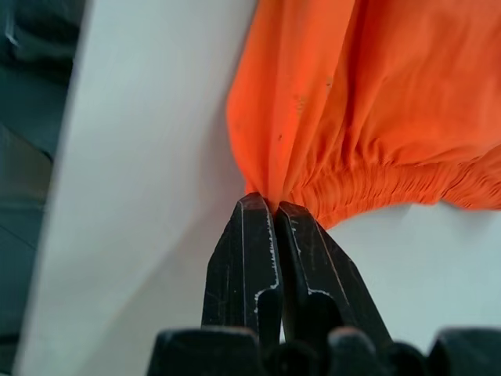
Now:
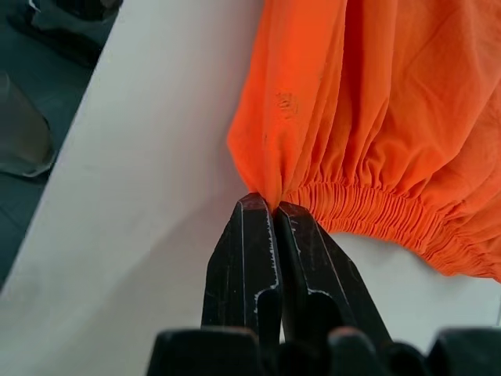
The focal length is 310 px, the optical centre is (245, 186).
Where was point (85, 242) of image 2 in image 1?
[73, 284]
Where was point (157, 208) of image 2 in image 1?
[143, 235]
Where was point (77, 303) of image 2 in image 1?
[77, 346]
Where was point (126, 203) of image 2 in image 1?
[108, 236]
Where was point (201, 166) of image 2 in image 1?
[181, 181]
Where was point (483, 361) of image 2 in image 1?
on the gripper
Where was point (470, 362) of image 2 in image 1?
on the gripper
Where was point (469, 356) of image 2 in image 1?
on the gripper
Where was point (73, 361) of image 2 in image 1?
out of view
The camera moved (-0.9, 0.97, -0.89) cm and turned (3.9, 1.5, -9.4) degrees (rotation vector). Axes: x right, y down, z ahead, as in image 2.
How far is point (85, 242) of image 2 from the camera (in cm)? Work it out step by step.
In image 1: (73, 284)
Lens distortion: small
With the camera's turn undone = (73, 284) rotated by (-3.9, -1.5, 9.4) degrees = (42, 278)
Shift in x = 42 - 85 = -43 px
Pixels from centre = 42 - 245 = -203 px
Depth = (focal length * move right - pixels from centre * move ahead) / shift = (310 * (-0.9) - (-203) * (-0.89)) / (-43) = (-279 - 180.67) / (-43) = -459.67 / (-43) = 10.7 cm
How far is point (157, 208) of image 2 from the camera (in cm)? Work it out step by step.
In image 1: (143, 235)
Lens distortion: small
With the camera's turn undone = (143, 235) rotated by (-3.9, -1.5, 9.4) degrees = (124, 239)
Shift in x = 124 - 157 = -33 px
Pixels from centre = 124 - 245 = -121 px
Depth = (focal length * move right - pixels from centre * move ahead) / shift = (310 * (-0.9) - (-121) * (-0.89)) / (-33) = (-279 - 107.69) / (-33) = -386.69 / (-33) = 11.7 cm
